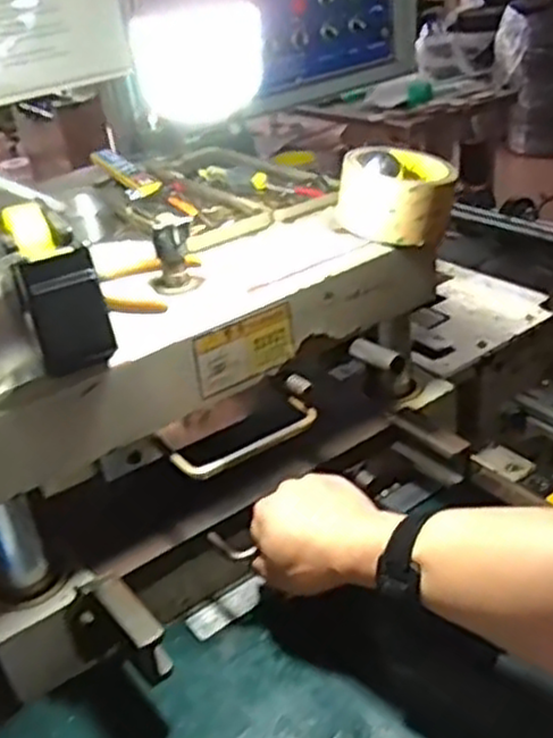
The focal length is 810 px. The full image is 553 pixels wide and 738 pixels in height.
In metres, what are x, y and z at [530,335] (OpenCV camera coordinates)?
(0.263, -0.034, 0.836)

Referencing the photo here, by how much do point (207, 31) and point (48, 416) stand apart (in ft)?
0.84

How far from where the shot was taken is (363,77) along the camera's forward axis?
1249 mm

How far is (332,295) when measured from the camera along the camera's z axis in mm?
631

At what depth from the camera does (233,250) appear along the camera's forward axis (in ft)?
2.19

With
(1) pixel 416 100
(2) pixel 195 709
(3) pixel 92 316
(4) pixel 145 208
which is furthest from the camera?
(1) pixel 416 100

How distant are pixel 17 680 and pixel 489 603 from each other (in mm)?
333

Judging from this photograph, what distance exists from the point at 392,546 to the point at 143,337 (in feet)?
0.71

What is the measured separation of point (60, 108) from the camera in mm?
2730

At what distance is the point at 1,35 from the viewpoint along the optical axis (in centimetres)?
91.2

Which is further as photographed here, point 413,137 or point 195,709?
point 413,137

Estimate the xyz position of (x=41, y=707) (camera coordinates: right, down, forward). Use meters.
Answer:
(-0.166, 0.239, 0.572)

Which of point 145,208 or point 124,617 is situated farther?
point 145,208

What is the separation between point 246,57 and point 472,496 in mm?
416

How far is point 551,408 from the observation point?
2.708 ft

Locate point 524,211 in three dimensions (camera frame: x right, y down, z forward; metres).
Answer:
(0.315, -0.200, 1.033)

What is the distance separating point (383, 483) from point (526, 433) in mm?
198

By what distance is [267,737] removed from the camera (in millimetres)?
531

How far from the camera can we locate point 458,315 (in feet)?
2.90

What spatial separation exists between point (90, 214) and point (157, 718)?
41.8 cm

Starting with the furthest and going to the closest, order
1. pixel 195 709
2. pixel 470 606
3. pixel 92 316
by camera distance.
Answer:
pixel 195 709 → pixel 92 316 → pixel 470 606

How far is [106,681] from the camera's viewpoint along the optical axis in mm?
585

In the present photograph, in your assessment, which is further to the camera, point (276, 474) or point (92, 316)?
point (276, 474)
